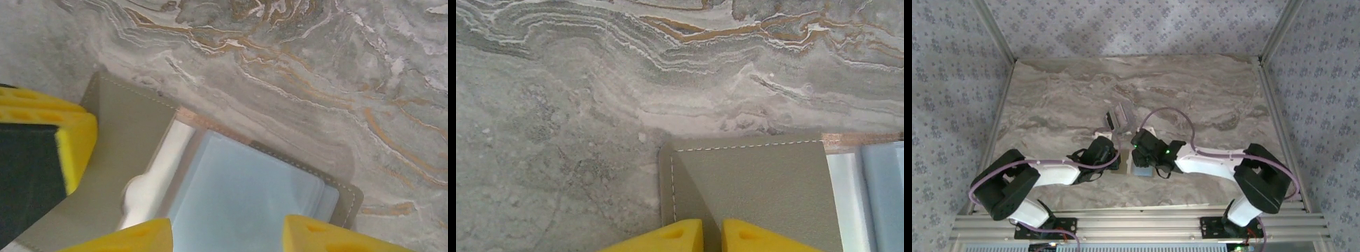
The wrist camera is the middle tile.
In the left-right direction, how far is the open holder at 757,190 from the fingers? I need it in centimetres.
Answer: 1.6 to the right
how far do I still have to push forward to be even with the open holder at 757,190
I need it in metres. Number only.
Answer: 0.016
